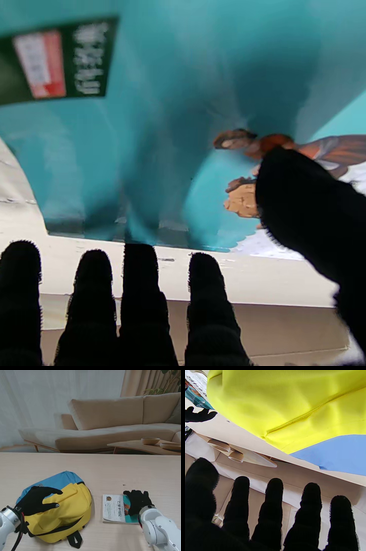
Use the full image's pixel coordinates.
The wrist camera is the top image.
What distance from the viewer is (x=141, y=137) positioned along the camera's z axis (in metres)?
0.093

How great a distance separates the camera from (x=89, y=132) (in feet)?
0.296

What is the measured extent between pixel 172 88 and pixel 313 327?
0.630 m

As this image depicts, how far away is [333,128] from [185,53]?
0.053 m

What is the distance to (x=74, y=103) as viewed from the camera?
7.8 cm

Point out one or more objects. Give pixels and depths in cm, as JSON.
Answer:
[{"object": "teal cover", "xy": [164, 101], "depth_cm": 7.9}]

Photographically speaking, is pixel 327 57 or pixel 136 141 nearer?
pixel 327 57

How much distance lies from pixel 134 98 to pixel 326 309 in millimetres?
655

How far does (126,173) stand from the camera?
0.111 metres

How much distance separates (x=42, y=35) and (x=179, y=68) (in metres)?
0.032

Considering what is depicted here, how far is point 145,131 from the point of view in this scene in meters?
0.090

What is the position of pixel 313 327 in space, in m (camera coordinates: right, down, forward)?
(0.254, 0.283, 0.560)

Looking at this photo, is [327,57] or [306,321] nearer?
[327,57]

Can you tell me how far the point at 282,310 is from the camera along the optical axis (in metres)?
0.560

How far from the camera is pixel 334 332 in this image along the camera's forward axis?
0.567 meters

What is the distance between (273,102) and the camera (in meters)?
0.080

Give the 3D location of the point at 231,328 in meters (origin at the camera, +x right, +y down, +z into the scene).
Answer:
(0.018, 0.056, 0.109)

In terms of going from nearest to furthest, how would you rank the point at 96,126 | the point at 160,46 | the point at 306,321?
the point at 160,46 < the point at 96,126 < the point at 306,321
